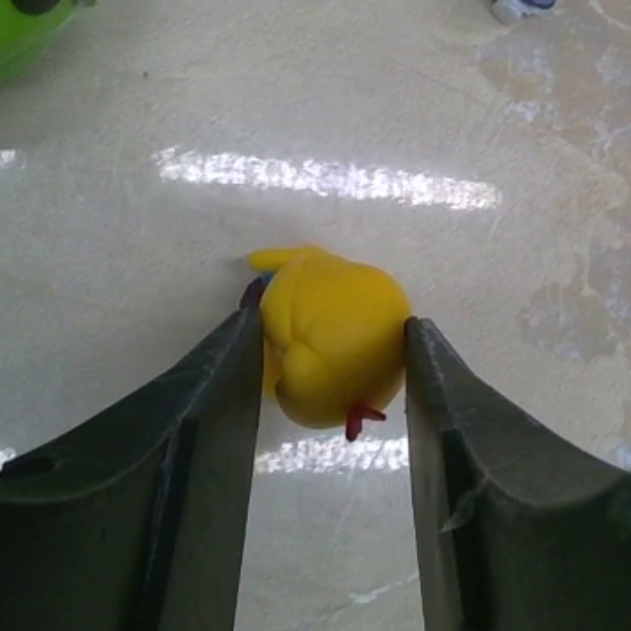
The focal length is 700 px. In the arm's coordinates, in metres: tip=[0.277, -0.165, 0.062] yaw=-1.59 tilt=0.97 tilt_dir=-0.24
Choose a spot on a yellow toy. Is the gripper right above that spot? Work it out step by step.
Yellow toy: pixel (334, 314)
Going straight down, the gripper lands at: (333, 332)
Offset right in the picture ≈ -0.002 m
Offset up in the picture ≈ 0.004 m
Picture right, in the arm's axes = (cos(yaw), sin(yaw)) = (cos(-1.59), sin(-1.59)) = (-0.019, -1.000)
Picture up, in the arm's axes = (-sin(yaw), cos(yaw)) = (1.000, -0.019)
Move = offset right × picture right + offset up × picture up = -0.002 × (-0.019, -1.000) + 0.004 × (1.000, -0.019) = (0.004, 0.002) m
Goal = tip + move = (0.277, -0.165) + (0.004, 0.002) = (0.281, -0.163) m
Length of the move = √(0.004² + 0.002²) = 0.004 m
Lined up (within 0.02 m)? 0.004 < 0.02, so yes
